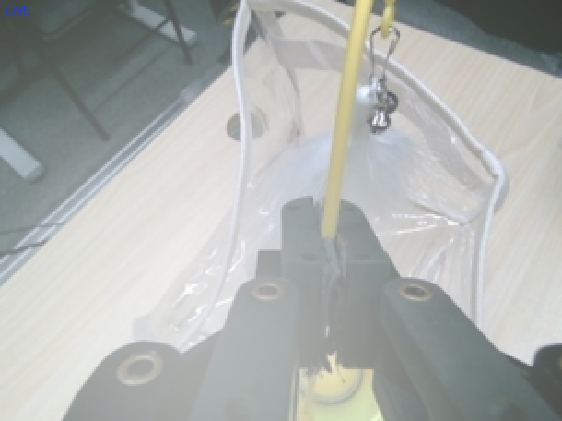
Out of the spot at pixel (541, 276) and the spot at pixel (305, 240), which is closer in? spot at pixel (305, 240)
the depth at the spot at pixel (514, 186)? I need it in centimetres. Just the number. 39.1
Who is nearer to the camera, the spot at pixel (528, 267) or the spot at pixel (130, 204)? spot at pixel (528, 267)
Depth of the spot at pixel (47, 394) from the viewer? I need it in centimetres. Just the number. 34.7
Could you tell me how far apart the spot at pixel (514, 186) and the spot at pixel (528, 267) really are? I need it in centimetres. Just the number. 8.7
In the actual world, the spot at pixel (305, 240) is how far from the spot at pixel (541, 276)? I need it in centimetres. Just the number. 34.4
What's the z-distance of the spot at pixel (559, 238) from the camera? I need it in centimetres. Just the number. 36.0
